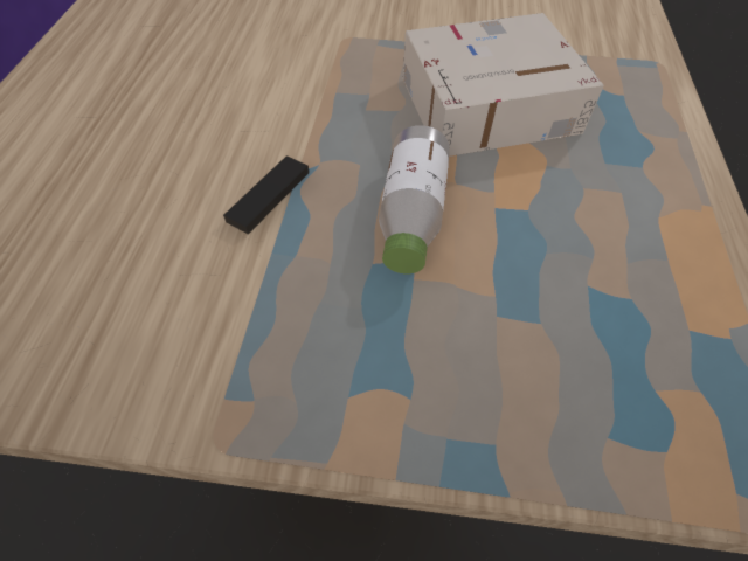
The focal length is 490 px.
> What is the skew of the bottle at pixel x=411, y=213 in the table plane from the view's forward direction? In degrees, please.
9 degrees
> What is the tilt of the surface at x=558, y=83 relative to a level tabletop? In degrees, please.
0 degrees
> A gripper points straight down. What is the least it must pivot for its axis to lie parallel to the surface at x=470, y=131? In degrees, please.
0 degrees
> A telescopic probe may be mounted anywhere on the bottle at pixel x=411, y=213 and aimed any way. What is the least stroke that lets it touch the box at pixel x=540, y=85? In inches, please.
0.7 in
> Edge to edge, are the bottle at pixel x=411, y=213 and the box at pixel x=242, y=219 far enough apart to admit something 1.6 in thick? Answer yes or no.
yes
